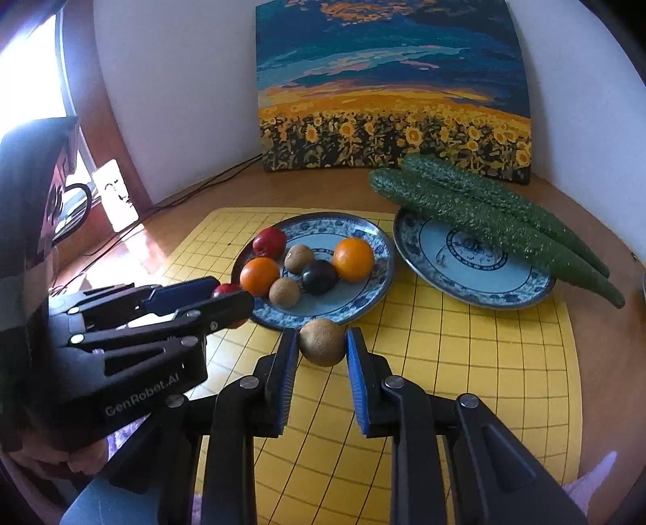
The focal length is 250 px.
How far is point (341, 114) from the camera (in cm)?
35.4
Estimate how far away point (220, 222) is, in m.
0.329
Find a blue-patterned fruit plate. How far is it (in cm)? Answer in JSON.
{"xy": [321, 230], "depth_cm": 26.2}
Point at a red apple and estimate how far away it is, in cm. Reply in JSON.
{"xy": [270, 243], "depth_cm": 22.4}
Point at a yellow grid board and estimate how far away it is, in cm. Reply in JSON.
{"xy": [321, 473], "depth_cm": 11.1}
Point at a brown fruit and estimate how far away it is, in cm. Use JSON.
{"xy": [321, 338], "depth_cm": 11.0}
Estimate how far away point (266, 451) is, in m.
0.123
